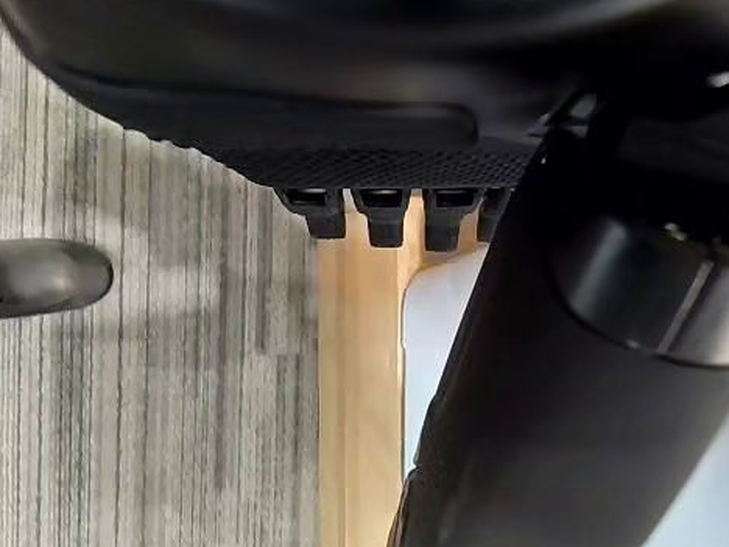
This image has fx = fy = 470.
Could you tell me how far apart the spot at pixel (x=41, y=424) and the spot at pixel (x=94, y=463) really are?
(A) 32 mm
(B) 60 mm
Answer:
(B) 60 mm
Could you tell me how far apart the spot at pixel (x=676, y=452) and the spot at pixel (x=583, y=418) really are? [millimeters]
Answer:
14 mm
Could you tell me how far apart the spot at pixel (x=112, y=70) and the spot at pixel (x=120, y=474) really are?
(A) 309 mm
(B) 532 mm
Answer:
(B) 532 mm
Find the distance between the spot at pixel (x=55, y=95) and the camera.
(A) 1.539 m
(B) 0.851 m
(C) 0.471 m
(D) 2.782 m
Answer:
(C) 0.471 m
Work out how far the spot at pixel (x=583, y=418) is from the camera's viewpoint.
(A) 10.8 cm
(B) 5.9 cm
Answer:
(B) 5.9 cm
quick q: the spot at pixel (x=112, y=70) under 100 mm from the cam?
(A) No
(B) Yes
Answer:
(B) Yes
